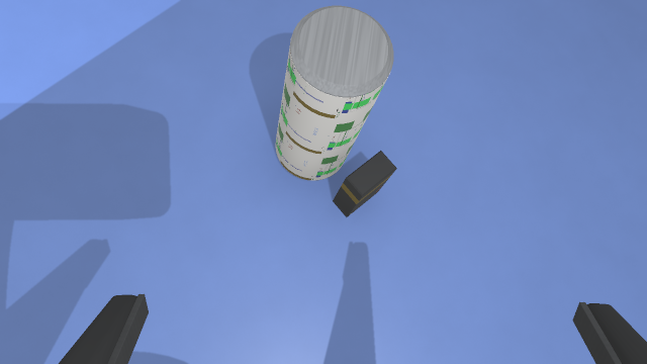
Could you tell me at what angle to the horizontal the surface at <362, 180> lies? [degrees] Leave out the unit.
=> 0
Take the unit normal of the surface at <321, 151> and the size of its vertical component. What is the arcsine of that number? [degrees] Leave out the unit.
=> 0
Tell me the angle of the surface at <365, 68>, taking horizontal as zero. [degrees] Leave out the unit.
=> 0
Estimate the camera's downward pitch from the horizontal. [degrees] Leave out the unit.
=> 69
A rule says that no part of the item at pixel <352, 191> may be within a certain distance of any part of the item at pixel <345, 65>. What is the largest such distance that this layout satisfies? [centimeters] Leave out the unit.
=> 1.4
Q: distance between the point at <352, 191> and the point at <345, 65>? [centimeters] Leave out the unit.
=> 9.8
